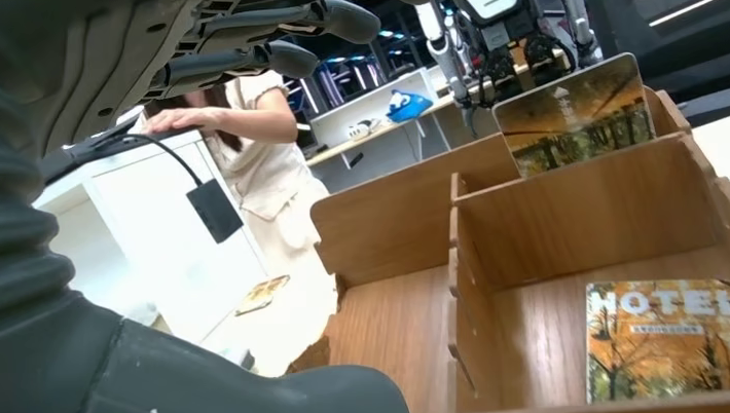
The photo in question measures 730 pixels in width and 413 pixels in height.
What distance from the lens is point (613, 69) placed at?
152 mm

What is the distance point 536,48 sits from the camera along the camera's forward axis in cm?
172.6

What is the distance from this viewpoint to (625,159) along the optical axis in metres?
0.166

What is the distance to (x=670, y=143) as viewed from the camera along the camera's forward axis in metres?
0.159
